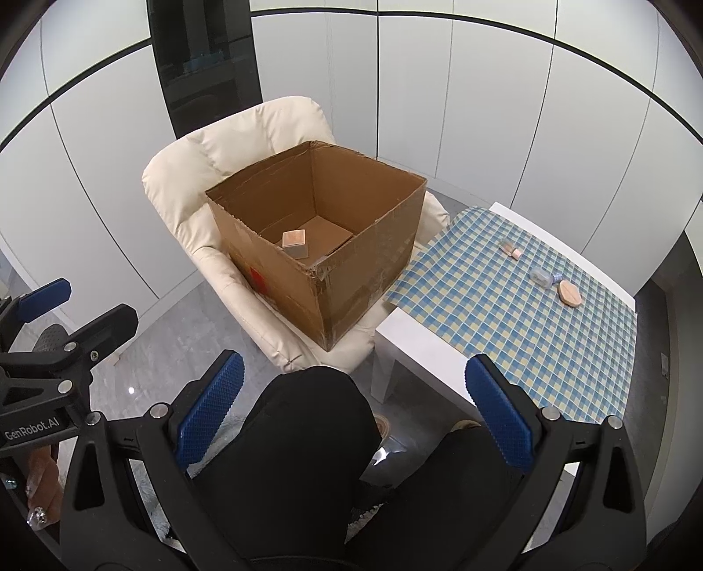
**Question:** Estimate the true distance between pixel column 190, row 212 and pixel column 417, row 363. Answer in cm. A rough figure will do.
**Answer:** Looks like 54 cm.

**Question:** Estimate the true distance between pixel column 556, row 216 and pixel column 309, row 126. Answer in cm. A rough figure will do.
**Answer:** Looks like 121 cm.

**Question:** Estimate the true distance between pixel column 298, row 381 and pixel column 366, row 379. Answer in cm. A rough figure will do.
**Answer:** Looks like 57 cm.

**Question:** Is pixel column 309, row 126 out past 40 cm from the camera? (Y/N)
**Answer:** Y

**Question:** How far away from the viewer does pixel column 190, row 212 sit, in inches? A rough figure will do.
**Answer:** Approximately 20 in.

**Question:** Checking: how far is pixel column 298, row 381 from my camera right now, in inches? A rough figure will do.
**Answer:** About 13 in from the camera.

